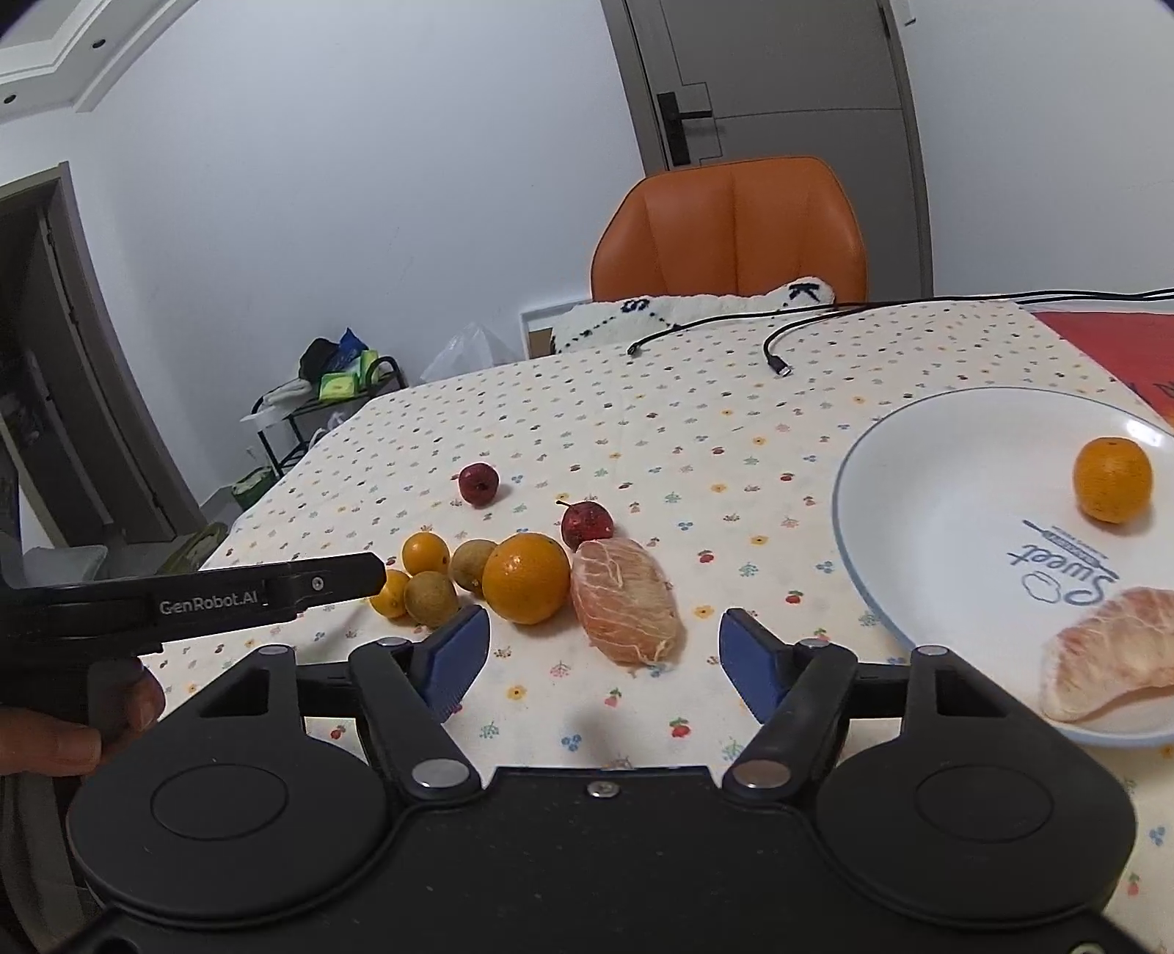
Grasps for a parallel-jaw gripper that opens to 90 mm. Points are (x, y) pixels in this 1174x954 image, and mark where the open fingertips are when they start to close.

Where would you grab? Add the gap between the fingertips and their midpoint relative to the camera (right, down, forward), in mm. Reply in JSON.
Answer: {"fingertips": [[617, 676], [641, 540]], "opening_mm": 79, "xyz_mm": [11, 47, 223]}

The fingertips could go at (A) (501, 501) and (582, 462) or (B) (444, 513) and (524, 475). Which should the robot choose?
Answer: B

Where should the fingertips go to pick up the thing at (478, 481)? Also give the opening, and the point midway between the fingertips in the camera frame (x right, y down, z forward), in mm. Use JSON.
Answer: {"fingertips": [[438, 496], [529, 493]], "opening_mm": 67, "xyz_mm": [-74, 6, 328]}

